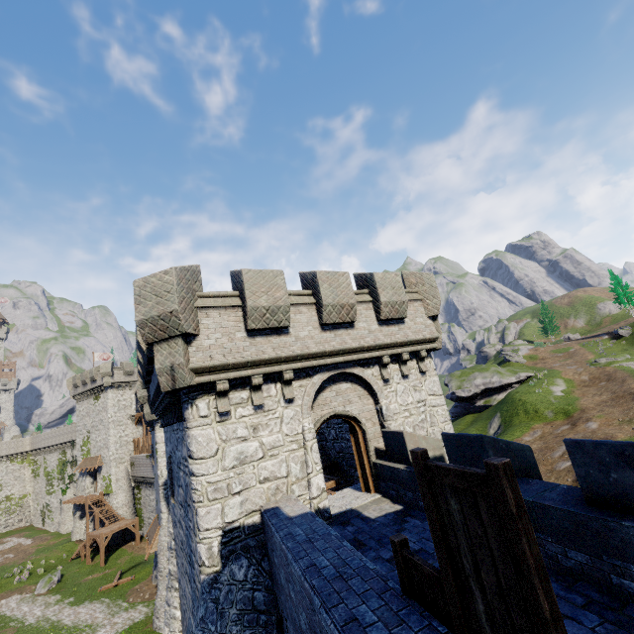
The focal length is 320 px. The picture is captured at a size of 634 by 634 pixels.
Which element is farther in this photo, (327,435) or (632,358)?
(632,358)

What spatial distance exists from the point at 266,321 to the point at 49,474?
72868 millimetres

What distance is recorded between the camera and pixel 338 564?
4.79m

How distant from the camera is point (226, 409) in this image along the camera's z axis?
8.73 m

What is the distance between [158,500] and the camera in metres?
25.2

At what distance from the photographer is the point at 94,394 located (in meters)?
46.5

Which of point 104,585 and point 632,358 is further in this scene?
point 632,358

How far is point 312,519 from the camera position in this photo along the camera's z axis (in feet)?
22.2

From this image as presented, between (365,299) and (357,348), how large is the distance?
1951mm

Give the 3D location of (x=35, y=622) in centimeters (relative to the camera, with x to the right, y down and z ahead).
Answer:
(-2330, 2526, 2620)

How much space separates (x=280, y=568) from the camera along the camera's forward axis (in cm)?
633

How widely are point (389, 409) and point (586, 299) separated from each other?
295ft

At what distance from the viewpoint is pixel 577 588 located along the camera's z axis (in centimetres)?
471

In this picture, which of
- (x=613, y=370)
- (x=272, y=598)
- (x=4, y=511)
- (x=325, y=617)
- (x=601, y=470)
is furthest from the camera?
(x=4, y=511)

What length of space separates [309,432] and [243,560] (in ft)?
11.4

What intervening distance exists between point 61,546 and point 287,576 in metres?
55.0

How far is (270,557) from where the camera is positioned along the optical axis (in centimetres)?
749

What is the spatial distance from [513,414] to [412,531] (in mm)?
42279

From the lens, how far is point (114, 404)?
44688mm

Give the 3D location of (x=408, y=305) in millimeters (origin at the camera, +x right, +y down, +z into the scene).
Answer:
(3760, -467, 13008)

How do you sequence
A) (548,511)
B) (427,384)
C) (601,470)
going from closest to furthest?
1. (601,470)
2. (548,511)
3. (427,384)

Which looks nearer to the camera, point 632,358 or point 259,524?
point 259,524

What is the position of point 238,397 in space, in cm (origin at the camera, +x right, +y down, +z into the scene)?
(-228, 233, 916)
